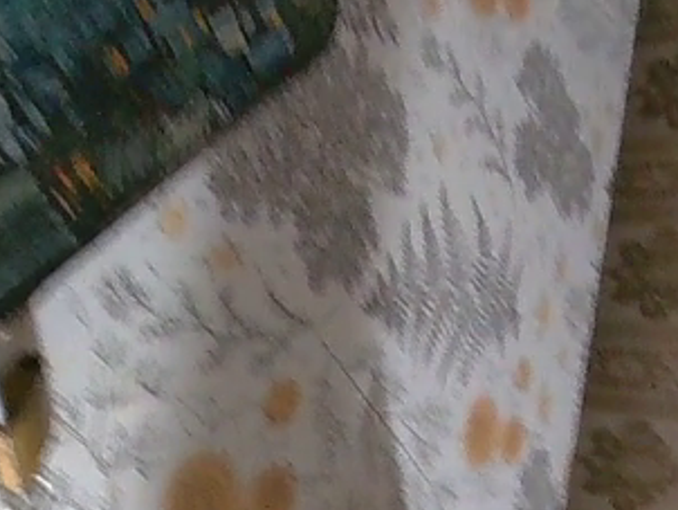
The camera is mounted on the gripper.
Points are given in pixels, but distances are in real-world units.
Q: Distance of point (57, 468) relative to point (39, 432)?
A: Straight line: 2.4cm.
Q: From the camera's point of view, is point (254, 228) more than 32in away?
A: nope
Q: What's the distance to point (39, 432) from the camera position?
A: Around 24.3cm.
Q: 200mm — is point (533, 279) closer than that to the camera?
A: nope
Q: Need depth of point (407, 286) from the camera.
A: I'd estimate 42.3cm.
